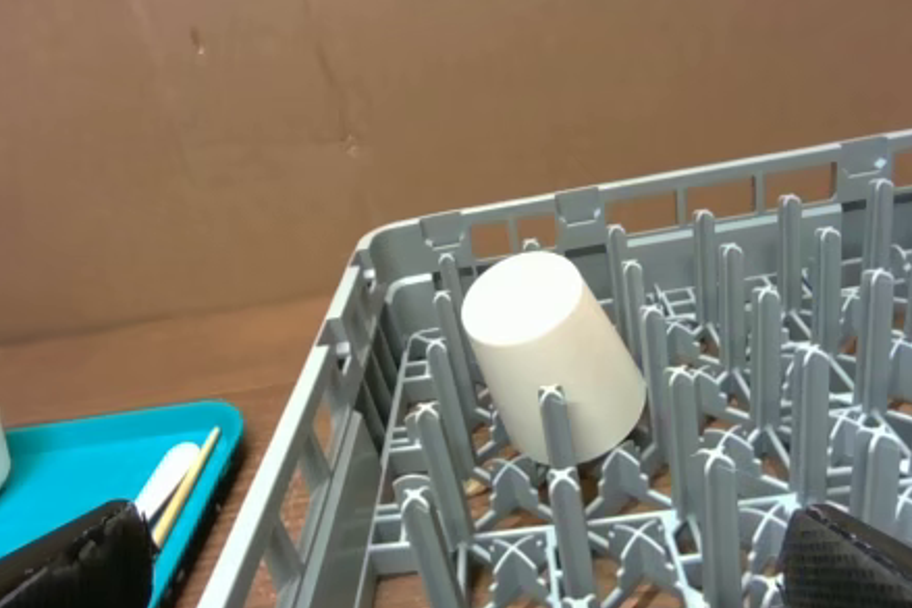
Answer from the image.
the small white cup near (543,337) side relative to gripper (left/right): Right.
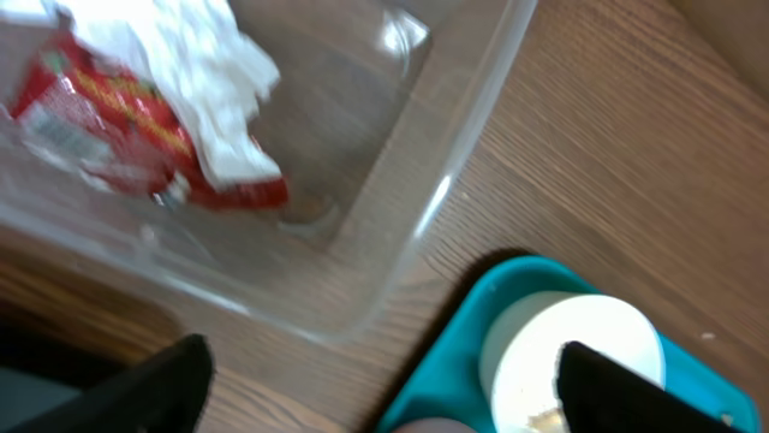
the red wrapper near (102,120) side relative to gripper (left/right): Left.
